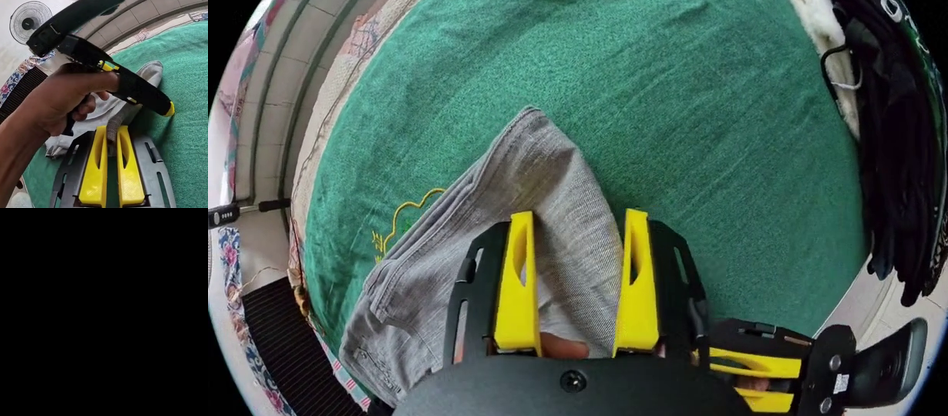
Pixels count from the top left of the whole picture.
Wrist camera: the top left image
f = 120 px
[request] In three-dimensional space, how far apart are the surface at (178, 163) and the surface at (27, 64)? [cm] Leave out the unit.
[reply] 179.4
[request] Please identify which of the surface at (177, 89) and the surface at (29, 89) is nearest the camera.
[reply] surface at (177, 89)
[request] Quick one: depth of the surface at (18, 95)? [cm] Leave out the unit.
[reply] 128.3
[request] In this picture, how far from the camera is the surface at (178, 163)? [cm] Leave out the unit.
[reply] 14.5
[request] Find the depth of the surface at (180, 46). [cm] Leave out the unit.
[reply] 33.0
